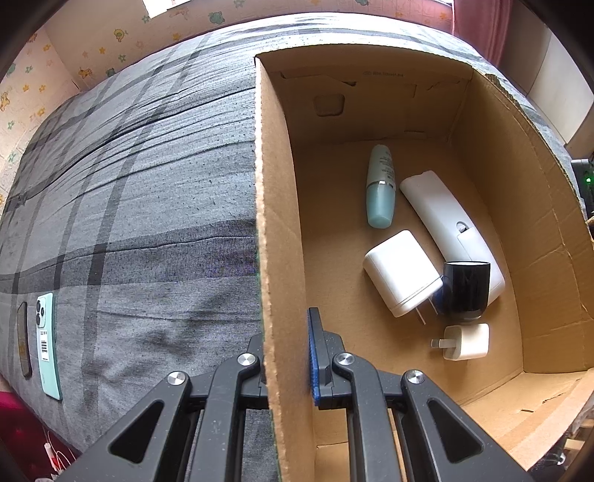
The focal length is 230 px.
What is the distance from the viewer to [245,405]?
0.067 metres

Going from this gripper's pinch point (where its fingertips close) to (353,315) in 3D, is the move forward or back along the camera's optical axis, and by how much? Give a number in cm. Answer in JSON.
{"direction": "forward", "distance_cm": 3.2}

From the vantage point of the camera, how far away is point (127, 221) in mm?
221

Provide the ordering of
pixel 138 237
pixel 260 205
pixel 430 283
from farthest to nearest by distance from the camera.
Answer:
pixel 138 237, pixel 430 283, pixel 260 205

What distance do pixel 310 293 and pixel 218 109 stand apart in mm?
299

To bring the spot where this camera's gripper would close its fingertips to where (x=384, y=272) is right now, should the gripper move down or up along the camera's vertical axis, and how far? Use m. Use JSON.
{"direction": "up", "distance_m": 0.024}

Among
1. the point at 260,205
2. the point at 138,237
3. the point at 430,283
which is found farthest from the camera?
the point at 138,237

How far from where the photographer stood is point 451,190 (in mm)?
189

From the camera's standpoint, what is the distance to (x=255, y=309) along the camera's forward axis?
0.173 meters

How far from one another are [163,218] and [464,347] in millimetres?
295

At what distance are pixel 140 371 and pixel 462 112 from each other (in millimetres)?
428

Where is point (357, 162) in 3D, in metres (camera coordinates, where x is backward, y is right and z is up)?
(-0.211, 0.065, 0.094)

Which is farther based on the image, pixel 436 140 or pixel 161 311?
pixel 436 140

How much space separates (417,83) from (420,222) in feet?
0.466

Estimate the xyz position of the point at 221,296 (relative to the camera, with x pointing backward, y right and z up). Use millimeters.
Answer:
(-179, -58, -33)

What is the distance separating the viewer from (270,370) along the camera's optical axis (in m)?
0.058

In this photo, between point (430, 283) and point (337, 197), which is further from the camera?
point (337, 197)

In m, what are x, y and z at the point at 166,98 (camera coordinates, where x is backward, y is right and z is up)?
(-0.331, -0.261, 0.325)

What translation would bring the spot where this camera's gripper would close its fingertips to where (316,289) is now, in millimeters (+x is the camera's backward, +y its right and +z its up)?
(-42, 18, 10)

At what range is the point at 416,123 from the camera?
0.650 feet

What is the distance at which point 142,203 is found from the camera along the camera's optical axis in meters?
0.228

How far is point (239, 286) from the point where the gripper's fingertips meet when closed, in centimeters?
6.7

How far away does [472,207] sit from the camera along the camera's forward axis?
0.590ft

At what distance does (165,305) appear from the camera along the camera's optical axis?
180mm

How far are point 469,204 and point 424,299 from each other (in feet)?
0.446

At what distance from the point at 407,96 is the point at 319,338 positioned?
0.766 feet

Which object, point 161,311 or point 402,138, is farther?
point 402,138
